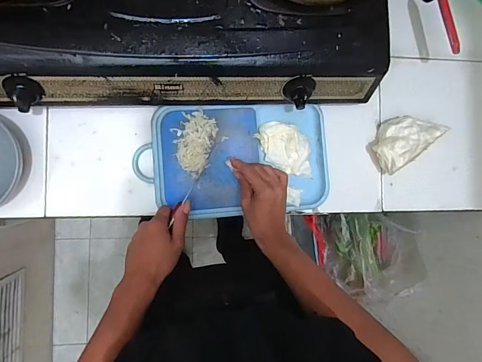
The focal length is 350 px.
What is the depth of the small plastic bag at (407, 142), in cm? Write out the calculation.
Edge pixels: (382, 174), (439, 124)
True span ≈ 14.0 cm
Span in pixels = √((439 − 382)² + (174 − 124)²) = 76 px
Distance from the camera = focal length × true span / span in pixels = 350 × 14.0 / 76 = 64.5 cm
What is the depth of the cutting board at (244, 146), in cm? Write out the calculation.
Edge pixels: (131, 162), (326, 160)
True span ≈ 34.6 cm
Span in pixels = √((326 − 131)² + (162 − 160)²) = 195 px
Distance from the camera = focal length × true span / span in pixels = 350 × 34.6 / 195 = 62.1 cm
